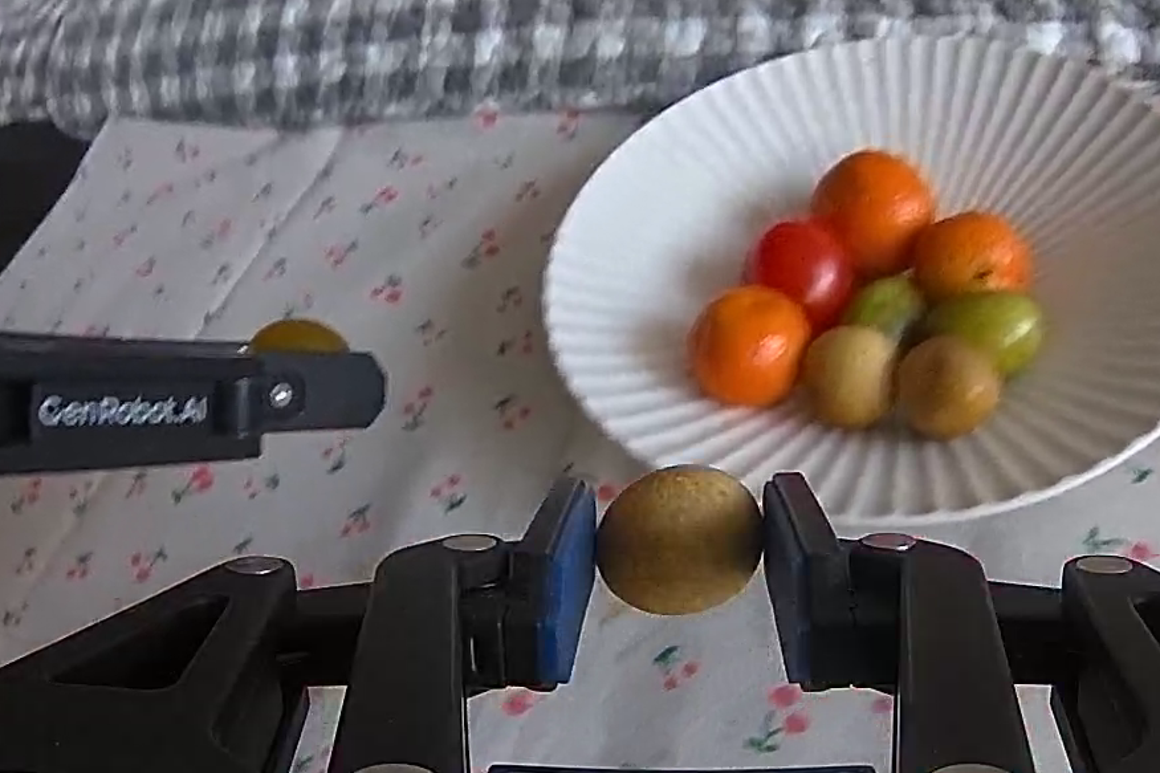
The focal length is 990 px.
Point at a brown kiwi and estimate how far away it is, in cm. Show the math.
Position in the image: (679, 536)
Edge pixels: (679, 467), (679, 615)
Apparent size = 615 - 467 = 148 px
Real size ≈ 2.0 cm
Distance = focal length · real size / apparent size = 990 · 2.0 / 148 = 13.4 cm
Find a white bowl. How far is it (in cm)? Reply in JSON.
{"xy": [1120, 195], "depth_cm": 30.5}
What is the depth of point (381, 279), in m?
0.391
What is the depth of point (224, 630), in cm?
7.5
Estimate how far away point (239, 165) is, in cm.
48.6
